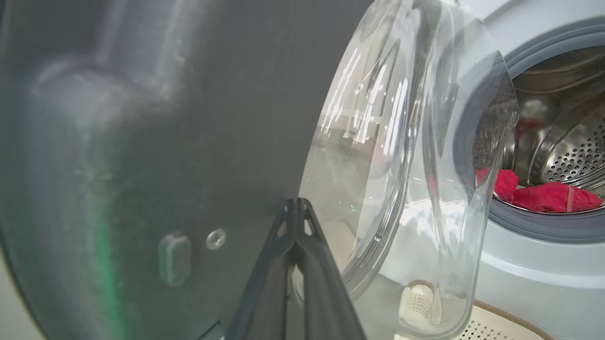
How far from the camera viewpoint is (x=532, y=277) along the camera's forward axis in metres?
0.378

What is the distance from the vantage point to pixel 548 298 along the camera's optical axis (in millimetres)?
373

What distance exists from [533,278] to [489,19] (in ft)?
1.397

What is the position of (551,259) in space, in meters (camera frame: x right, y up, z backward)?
(0.418, -0.156, -0.364)

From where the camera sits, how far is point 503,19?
28.7cm

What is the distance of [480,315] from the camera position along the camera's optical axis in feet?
1.386

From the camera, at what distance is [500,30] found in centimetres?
29.2

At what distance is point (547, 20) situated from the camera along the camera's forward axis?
0.268 metres

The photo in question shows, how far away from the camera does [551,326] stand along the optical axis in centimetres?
38.4

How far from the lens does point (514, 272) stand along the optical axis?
1.285 ft

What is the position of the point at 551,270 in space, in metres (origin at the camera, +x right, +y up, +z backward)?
(0.423, -0.178, -0.367)

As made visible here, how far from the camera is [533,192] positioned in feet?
1.363

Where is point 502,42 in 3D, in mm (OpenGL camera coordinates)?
(269, 166, -296)
